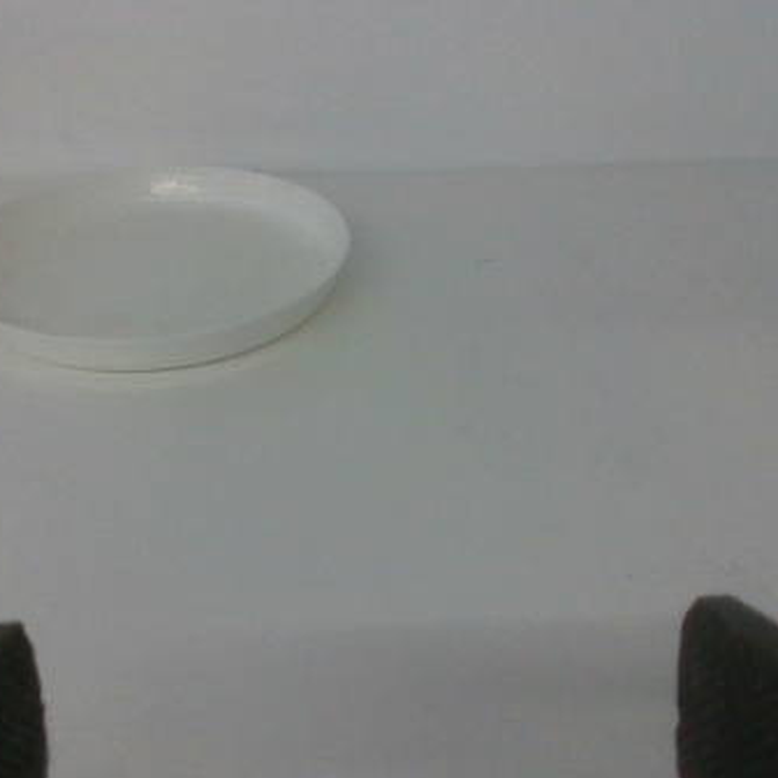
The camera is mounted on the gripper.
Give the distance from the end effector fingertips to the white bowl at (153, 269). 42.2 cm.
